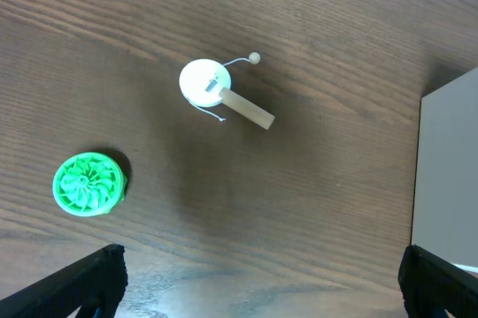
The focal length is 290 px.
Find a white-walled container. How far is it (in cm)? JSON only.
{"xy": [475, 224], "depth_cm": 23.4}
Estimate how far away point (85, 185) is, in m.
0.227
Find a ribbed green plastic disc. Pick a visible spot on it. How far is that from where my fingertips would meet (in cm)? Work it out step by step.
Where the fingertips would meet: at (255, 261), depth ≈ 9.5 cm
Ribbed green plastic disc: at (90, 180), depth ≈ 22.9 cm
Forward = object depth - fingertip depth = 22.9 - 9.5 = 13.4 cm
Right of the fingertips ≈ -13.4 cm
Down from the fingertips ≈ -1.7 cm
Straight-line distance = √(forward² + right² + down²) = √(13.4² + (-13.4)² + (-1.7)²) = 19.0 cm
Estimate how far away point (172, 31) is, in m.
0.295
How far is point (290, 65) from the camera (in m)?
0.314
